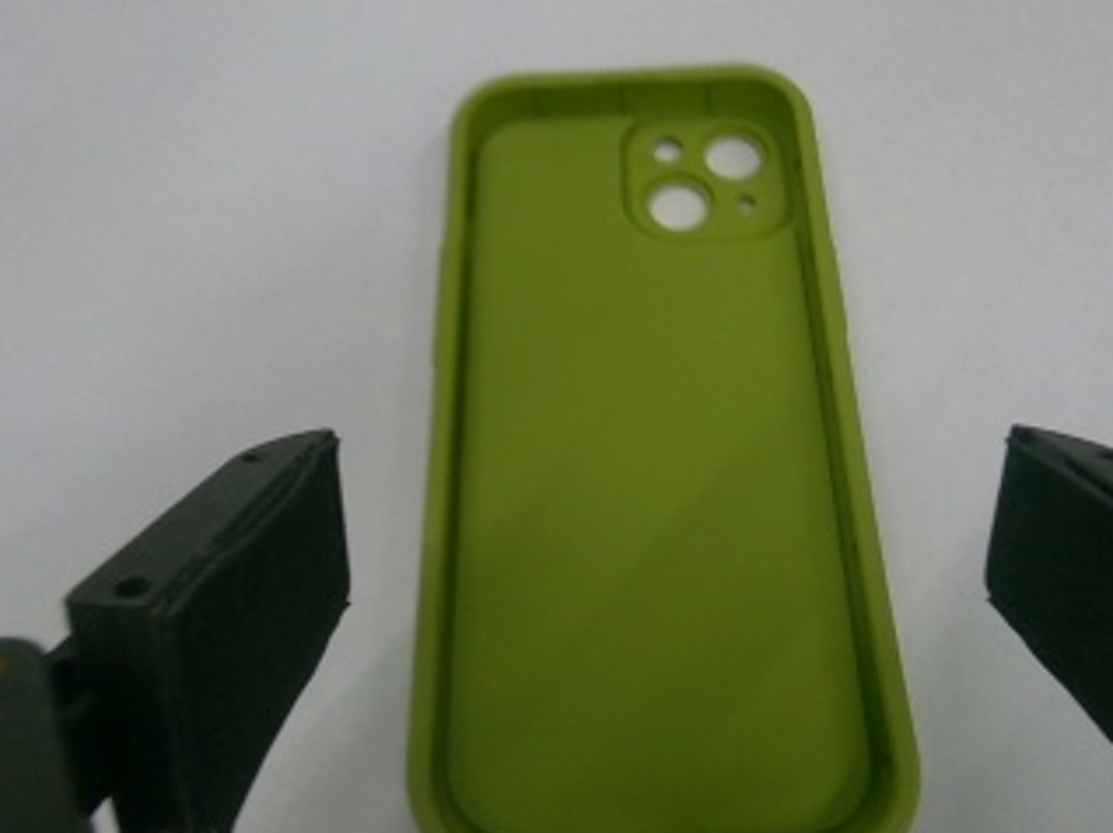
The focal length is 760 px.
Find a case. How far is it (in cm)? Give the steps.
Location: (656, 488)
Edges: (432, 453), (862, 453)
Size in the image = 862 - 432 = 430 px
Physical size ≈ 7.9 cm
Depth = focal length * physical size / size in the image = 760 * 7.9 / 430 = 14.0 cm
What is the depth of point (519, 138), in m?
0.174
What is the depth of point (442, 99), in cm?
18.0
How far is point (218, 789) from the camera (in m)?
0.066
